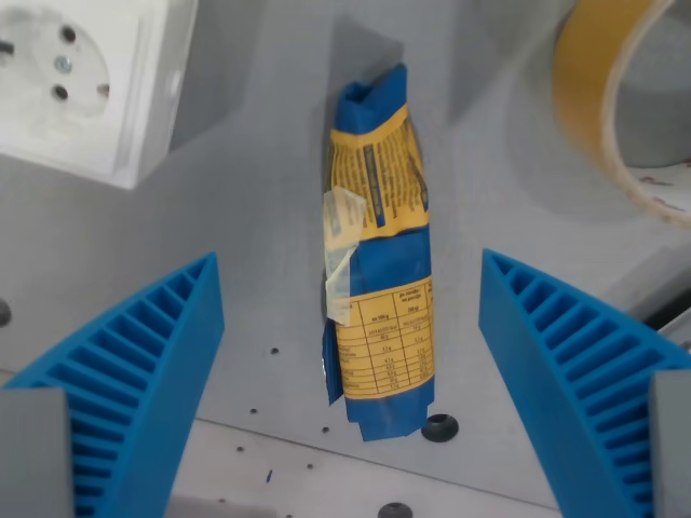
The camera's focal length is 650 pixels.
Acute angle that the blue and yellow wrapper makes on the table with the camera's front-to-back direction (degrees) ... 1°
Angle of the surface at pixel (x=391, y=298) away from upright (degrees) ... 81°
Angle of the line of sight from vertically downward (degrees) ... 26°
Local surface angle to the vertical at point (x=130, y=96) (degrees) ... 68°
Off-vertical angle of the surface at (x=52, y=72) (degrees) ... 82°
